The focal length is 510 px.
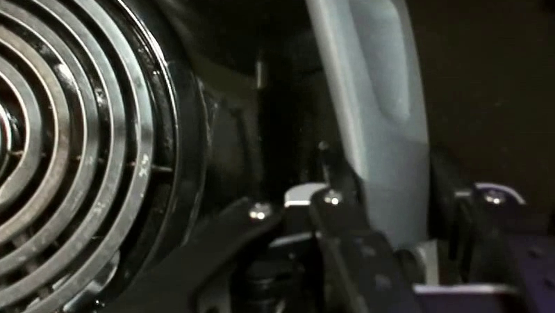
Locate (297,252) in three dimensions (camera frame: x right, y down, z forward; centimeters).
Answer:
(0.5, 2.3, 12.2)

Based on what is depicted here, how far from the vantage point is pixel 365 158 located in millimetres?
149

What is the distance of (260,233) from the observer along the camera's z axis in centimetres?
11.3

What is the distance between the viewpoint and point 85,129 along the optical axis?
23.3cm

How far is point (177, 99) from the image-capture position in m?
0.250

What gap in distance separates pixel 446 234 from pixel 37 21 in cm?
20.2

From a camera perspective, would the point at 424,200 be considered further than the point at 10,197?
No

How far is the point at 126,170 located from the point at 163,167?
1.7 cm

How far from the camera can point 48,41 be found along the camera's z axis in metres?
0.236

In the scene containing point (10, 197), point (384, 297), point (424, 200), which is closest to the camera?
point (384, 297)

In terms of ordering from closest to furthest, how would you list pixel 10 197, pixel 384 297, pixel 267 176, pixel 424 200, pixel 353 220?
1. pixel 384 297
2. pixel 353 220
3. pixel 424 200
4. pixel 10 197
5. pixel 267 176

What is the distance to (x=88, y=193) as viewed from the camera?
23.3 cm

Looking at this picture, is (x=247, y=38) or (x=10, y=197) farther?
(x=247, y=38)

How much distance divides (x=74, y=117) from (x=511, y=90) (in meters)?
0.234

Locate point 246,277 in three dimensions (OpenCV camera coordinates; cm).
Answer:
(-0.7, 2.7, 11.8)

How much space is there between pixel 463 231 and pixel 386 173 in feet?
0.097

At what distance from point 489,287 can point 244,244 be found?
0.161 feet

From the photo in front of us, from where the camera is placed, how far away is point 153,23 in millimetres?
253

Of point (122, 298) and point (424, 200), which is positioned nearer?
point (122, 298)

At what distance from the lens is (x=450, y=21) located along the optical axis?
287 mm

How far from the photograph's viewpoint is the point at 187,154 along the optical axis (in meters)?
0.250

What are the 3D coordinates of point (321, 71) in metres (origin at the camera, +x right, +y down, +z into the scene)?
(0.024, -0.045, 0.271)

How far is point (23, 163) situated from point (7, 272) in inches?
1.80
